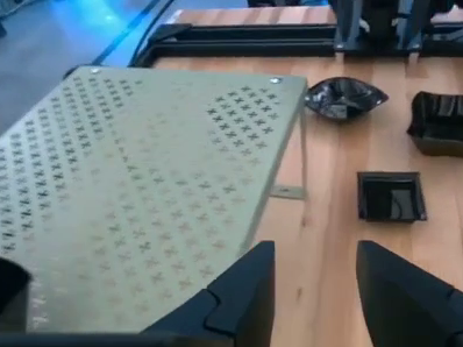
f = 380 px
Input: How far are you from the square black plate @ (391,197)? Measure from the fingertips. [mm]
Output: 279 millimetres.
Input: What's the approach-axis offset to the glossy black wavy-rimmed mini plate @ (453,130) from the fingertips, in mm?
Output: 321 millimetres.
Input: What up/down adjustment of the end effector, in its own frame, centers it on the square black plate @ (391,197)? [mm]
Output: Down: 73 millimetres.
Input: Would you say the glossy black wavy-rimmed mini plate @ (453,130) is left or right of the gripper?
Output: Right.
